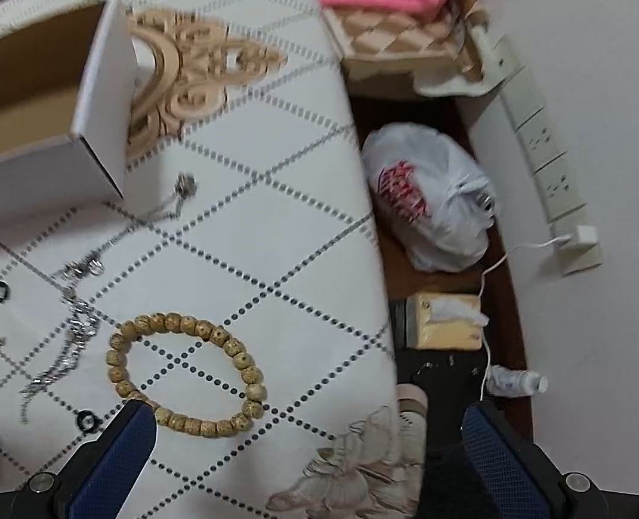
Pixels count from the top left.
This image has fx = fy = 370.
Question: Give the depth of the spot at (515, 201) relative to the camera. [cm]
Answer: roughly 61.1 cm

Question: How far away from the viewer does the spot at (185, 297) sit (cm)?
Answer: roughly 18.8 cm

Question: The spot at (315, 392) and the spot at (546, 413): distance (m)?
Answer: roughly 0.593 m

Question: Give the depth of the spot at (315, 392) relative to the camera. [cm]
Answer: roughly 18.6 cm

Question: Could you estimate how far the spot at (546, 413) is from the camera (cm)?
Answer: roughly 54.5 cm

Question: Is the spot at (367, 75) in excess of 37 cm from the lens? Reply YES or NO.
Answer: YES

